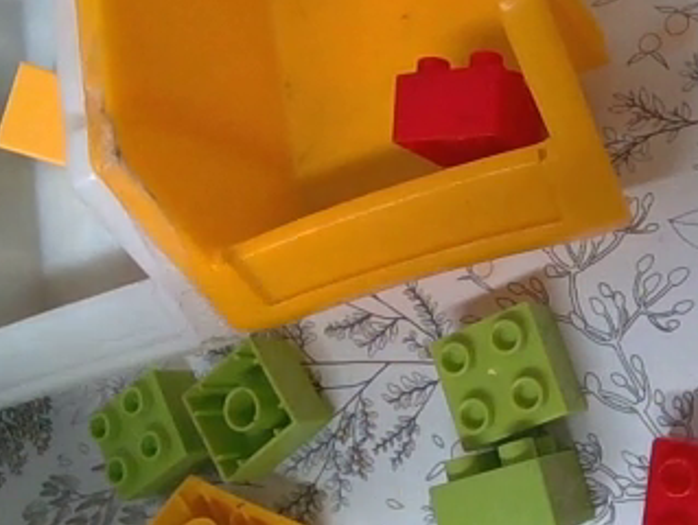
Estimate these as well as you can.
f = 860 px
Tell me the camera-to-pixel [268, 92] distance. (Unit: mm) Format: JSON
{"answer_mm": 286}
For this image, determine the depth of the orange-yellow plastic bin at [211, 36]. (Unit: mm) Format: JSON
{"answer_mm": 267}
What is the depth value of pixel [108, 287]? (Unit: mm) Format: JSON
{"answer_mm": 329}
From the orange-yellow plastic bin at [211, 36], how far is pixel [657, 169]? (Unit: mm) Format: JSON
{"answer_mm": 139}
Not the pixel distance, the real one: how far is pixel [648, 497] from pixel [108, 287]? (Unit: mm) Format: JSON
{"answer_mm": 211}
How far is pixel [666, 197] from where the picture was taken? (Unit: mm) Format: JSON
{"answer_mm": 225}
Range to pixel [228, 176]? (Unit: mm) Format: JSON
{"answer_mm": 256}
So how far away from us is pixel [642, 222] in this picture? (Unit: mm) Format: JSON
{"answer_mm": 228}
